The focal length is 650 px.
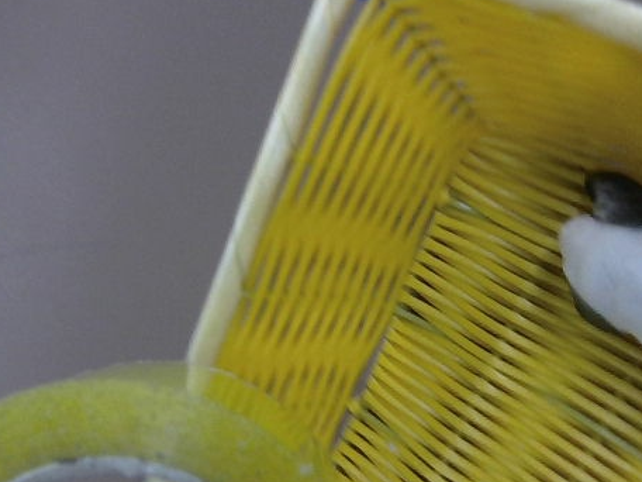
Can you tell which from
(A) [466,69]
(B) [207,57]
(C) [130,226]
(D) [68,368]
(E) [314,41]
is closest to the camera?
(E) [314,41]

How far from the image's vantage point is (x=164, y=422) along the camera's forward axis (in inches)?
4.44

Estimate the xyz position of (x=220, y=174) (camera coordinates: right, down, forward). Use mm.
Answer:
(-42, -28, 271)

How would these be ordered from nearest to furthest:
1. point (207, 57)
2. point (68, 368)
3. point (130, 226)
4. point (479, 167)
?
point (479, 167), point (207, 57), point (130, 226), point (68, 368)

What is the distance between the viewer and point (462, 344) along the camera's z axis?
0.225 metres

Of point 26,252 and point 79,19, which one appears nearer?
point 79,19

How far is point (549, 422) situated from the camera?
21.3cm

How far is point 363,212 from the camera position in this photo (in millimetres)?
211

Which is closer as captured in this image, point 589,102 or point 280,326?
point 589,102

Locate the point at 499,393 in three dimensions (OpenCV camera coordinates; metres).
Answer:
(0.059, 0.051, 0.220)

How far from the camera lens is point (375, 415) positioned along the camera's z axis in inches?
9.52

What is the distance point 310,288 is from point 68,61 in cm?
18.3

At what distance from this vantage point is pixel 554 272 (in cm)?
21.2

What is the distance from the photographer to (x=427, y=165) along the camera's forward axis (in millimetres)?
218

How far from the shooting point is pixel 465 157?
0.734 ft

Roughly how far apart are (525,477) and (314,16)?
0.525ft

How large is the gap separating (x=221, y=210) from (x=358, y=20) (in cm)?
11.5

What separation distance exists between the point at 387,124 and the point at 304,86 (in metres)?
0.032

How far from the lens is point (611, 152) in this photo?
0.200 m

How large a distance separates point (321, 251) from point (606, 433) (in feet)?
0.342

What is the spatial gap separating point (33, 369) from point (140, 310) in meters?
0.083

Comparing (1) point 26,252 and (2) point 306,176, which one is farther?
(1) point 26,252

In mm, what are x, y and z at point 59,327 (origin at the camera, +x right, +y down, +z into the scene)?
(-131, 44, 319)
